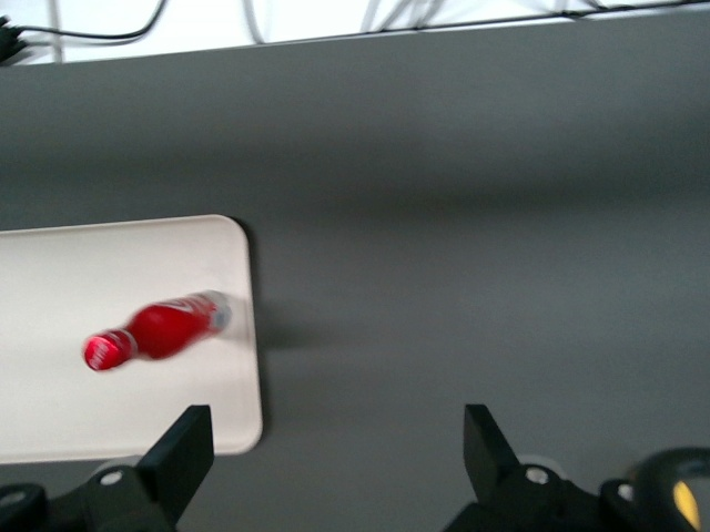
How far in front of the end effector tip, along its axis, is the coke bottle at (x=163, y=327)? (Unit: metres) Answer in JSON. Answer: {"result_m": 0.177}
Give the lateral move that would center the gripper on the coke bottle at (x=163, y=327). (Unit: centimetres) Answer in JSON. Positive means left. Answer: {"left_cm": 14.5}
